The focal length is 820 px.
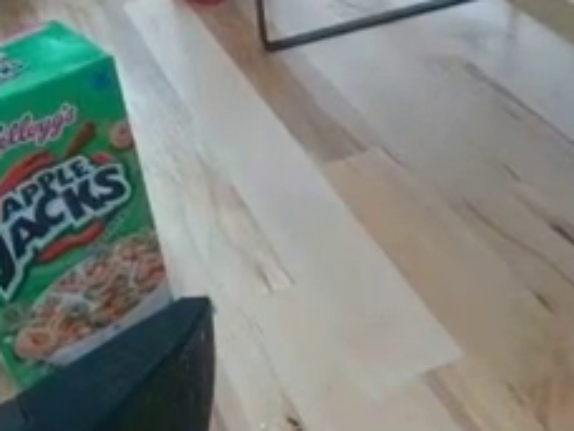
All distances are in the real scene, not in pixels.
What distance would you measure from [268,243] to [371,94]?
14.4 cm

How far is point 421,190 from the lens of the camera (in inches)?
16.14

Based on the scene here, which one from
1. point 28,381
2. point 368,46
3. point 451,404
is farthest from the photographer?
point 368,46

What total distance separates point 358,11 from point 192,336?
51.6 cm

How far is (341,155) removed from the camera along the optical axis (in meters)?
0.441

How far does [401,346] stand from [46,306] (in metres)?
0.139

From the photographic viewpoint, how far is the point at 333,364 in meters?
0.326

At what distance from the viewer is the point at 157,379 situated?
0.277 feet

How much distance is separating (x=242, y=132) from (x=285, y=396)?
0.635 ft

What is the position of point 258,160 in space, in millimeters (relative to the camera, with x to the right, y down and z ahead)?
(-15, -30, 446)

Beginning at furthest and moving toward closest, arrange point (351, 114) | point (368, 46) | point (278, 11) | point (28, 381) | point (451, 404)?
point (278, 11) → point (368, 46) → point (351, 114) → point (28, 381) → point (451, 404)

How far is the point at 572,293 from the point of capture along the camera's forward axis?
1.128ft

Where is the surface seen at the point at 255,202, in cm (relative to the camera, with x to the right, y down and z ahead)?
(-1.5, -0.6, 41.6)

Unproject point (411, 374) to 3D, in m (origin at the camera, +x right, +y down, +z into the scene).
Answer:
(0.049, 0.062, 0.319)

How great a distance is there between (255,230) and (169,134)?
0.106 meters

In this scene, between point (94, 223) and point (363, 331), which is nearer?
point (94, 223)

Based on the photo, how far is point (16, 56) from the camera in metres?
0.288

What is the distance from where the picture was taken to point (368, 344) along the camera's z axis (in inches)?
13.10

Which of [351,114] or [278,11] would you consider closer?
[351,114]

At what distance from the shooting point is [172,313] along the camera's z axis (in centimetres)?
10.1

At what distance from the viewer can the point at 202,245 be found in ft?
1.289

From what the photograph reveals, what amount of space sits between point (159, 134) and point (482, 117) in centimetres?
18.5

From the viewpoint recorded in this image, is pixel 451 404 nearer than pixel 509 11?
Yes
